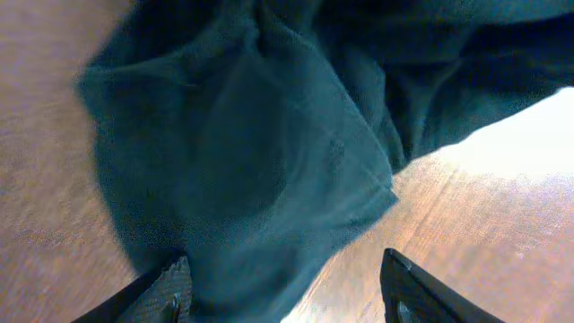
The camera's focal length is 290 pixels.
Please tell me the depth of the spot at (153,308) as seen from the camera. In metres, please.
Around 0.070 metres.

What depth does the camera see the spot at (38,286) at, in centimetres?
The camera is 13.4 centimetres from the spot at (38,286).

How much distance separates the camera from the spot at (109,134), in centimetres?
12.0 centimetres.

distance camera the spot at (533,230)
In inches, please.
Close to 6.4 inches.

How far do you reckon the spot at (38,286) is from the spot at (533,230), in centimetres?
roughly 25.6 centimetres

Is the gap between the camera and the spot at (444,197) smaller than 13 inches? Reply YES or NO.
YES

